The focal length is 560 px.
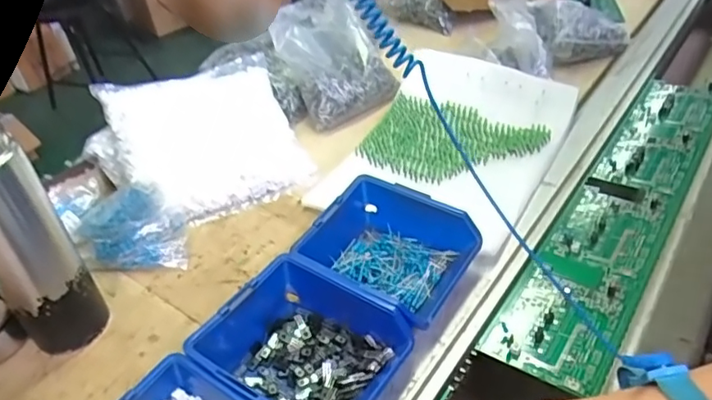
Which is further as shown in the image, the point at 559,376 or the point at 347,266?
the point at 347,266

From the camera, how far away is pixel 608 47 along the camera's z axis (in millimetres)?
807

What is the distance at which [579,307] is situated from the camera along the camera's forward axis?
1.533ft

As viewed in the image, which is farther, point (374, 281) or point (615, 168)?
point (615, 168)

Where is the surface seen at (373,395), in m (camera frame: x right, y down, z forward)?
(0.013, 0.143, 0.408)

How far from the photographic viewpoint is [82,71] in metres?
2.626

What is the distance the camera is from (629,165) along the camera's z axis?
0.601m

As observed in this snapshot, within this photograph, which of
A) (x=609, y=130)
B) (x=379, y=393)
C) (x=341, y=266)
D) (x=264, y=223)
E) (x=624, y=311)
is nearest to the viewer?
(x=379, y=393)

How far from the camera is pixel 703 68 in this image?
986mm

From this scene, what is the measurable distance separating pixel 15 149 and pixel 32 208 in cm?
4.6

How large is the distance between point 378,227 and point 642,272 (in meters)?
0.240

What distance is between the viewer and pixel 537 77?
0.706 metres

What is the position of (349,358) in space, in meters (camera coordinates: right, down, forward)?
(-0.006, 0.125, 0.440)

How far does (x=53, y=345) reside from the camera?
47.0cm

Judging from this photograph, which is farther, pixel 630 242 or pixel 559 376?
pixel 630 242

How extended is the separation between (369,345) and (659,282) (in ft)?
0.824

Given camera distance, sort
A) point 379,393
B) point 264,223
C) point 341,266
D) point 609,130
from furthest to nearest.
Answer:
1. point 609,130
2. point 264,223
3. point 341,266
4. point 379,393

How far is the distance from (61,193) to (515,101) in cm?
51.7

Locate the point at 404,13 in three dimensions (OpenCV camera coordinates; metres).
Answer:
(0.083, -0.316, 0.944)

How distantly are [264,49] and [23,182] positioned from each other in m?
0.407

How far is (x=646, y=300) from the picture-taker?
0.460m

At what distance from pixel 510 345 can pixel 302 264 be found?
7.08 inches

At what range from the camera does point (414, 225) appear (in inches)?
20.75
